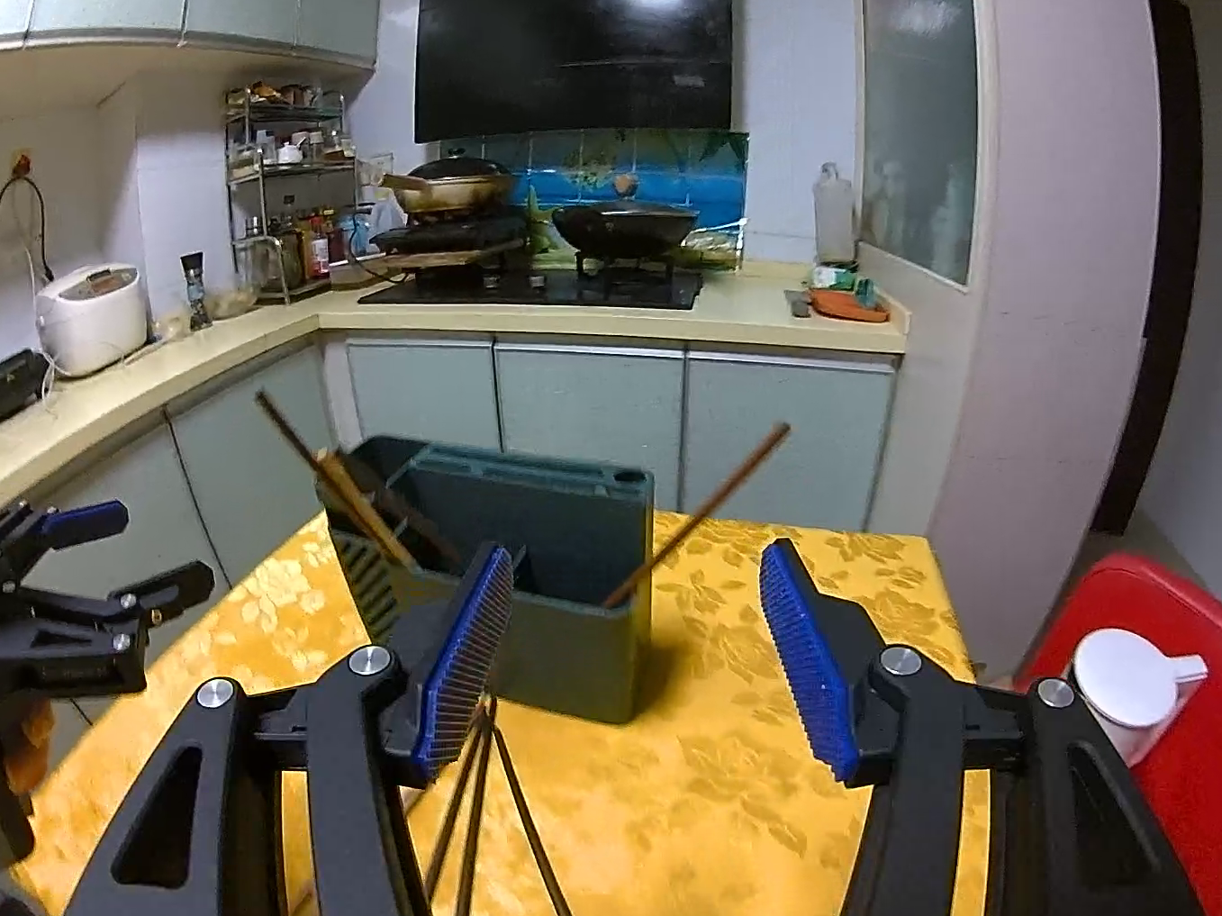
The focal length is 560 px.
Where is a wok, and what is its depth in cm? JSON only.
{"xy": [608, 227], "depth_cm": 103.6}
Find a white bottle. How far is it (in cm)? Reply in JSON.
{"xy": [833, 194], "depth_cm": 120.8}
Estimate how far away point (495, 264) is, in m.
1.28
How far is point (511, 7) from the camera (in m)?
1.11
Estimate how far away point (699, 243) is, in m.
1.43
